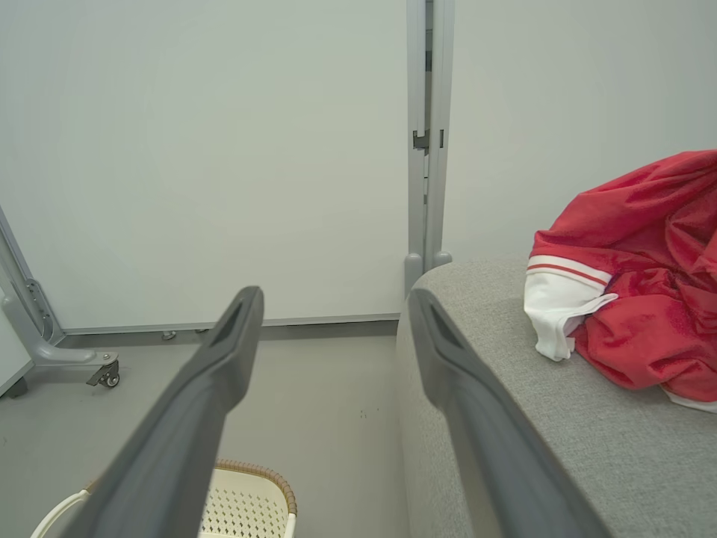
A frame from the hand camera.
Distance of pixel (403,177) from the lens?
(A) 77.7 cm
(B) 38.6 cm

A

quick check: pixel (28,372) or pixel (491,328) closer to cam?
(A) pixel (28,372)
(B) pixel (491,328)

B

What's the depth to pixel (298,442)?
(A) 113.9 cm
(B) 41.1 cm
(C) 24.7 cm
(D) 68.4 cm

D

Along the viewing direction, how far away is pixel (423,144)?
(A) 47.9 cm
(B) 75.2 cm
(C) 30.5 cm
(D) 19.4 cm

B

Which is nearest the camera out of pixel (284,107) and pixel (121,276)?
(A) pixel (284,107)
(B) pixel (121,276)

A

